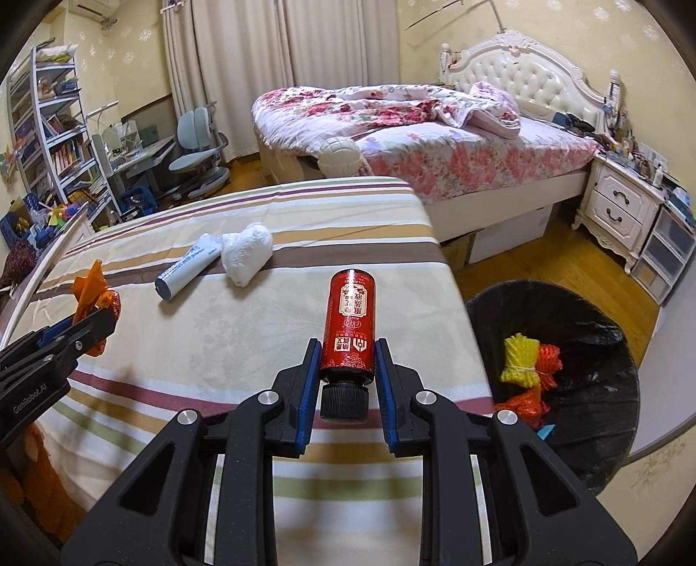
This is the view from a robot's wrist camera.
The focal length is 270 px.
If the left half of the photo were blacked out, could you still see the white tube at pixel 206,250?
no
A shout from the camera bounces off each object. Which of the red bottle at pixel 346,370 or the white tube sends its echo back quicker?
the red bottle
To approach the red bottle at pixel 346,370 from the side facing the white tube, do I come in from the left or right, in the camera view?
left
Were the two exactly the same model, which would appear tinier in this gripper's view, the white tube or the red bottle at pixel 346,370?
the white tube
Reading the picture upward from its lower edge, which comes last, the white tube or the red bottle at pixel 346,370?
the white tube
